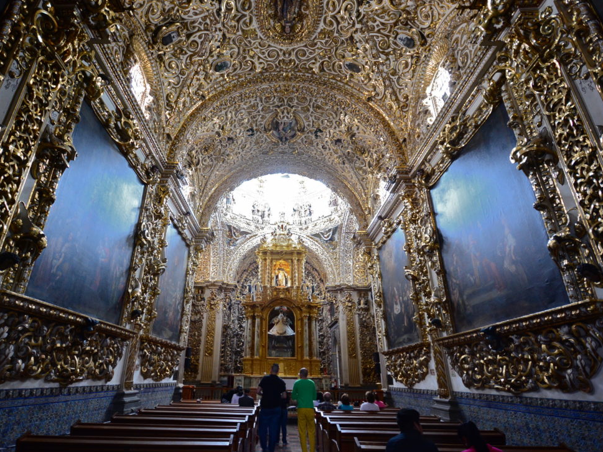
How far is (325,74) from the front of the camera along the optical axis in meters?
9.94

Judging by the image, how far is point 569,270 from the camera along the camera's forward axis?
4.10 m

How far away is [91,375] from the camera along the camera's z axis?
17.0 feet

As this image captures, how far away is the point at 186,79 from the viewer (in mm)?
8703

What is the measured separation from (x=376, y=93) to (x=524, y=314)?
22.4 ft

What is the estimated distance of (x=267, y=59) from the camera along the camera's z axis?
957cm

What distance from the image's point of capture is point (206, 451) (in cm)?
295

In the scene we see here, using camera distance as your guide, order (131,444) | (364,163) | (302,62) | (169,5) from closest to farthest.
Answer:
(131,444) < (169,5) < (302,62) < (364,163)

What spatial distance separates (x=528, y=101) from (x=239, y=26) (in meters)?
6.61

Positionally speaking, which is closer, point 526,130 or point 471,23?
point 526,130

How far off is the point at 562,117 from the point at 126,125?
6.77 m

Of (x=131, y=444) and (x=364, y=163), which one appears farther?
(x=364, y=163)

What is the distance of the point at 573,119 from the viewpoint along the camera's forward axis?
4.21 metres

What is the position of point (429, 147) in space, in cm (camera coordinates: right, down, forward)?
(285, -177, 812)

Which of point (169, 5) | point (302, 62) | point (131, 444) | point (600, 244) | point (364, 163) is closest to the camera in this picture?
point (131, 444)

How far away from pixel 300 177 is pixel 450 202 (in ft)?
54.1

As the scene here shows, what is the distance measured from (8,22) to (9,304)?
3018mm

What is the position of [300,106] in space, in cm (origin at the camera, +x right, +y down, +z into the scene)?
(-8, -375, 1106)

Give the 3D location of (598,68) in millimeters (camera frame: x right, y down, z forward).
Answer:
(3069, -1636, 3919)

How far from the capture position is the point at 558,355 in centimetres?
422

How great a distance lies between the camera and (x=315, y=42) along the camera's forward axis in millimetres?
9174

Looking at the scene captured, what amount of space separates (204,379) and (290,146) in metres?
11.9

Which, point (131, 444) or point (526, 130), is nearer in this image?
point (131, 444)
